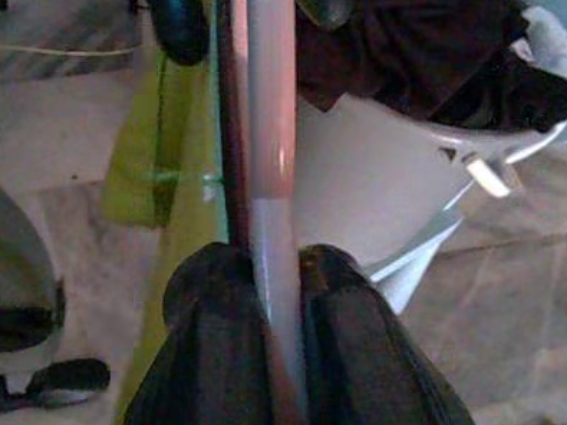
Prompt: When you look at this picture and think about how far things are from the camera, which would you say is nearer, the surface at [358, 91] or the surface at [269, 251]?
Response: The surface at [269, 251].

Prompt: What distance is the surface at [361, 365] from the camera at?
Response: About 6.6 cm.

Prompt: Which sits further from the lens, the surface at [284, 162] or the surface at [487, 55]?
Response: The surface at [487, 55].

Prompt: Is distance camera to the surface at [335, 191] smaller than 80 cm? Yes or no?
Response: Yes.

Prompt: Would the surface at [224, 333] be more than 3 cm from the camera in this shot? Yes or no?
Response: Yes.

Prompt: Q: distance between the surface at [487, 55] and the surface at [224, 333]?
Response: About 53.9 cm.

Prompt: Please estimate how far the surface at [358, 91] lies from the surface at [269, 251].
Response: About 46.0 cm.

